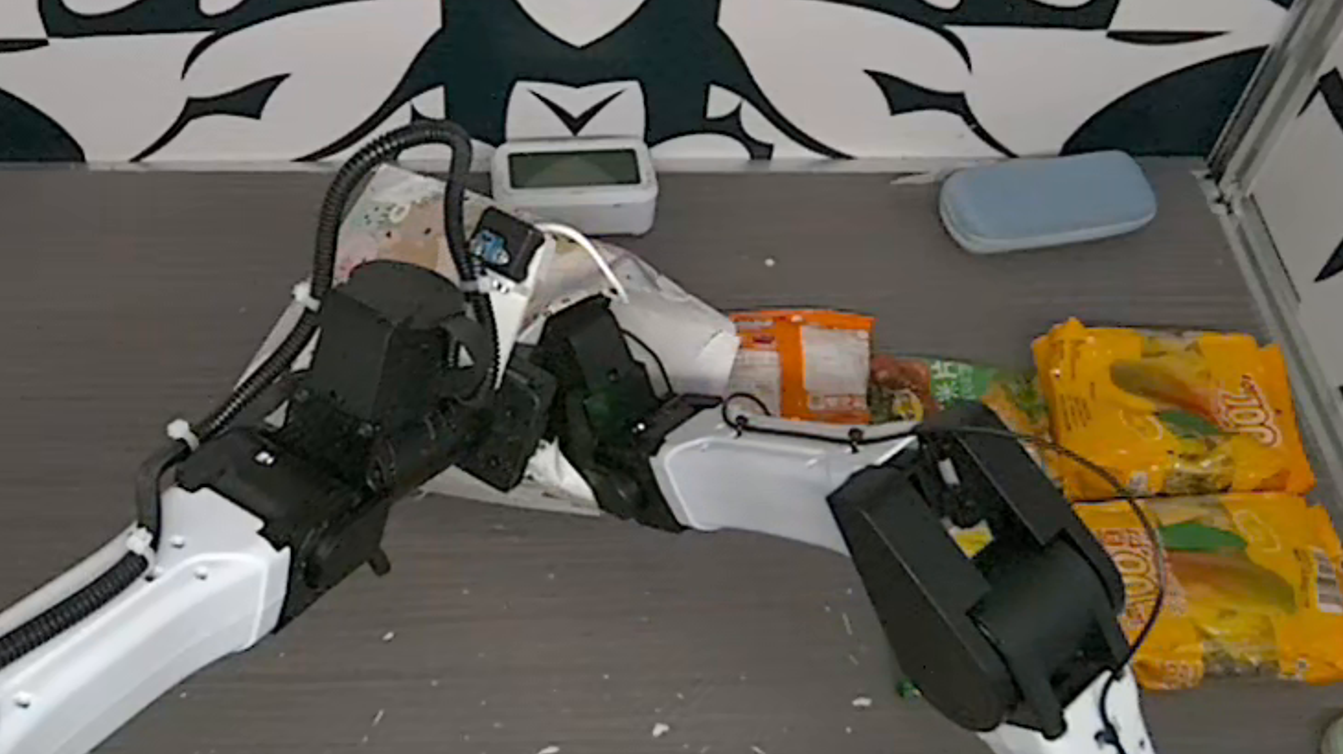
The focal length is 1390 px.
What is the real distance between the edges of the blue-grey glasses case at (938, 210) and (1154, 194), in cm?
18.6
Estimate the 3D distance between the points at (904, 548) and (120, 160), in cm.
88.8
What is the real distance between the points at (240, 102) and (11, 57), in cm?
19.2
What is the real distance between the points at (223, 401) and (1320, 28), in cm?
95.8
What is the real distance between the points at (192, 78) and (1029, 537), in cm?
83.4
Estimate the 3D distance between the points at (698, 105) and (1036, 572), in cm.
67.5
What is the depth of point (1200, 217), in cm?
122.8
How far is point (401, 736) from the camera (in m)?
0.911
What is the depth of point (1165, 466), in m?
0.974
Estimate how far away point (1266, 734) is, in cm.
90.6
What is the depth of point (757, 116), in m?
1.248
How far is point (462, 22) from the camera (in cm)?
117.0
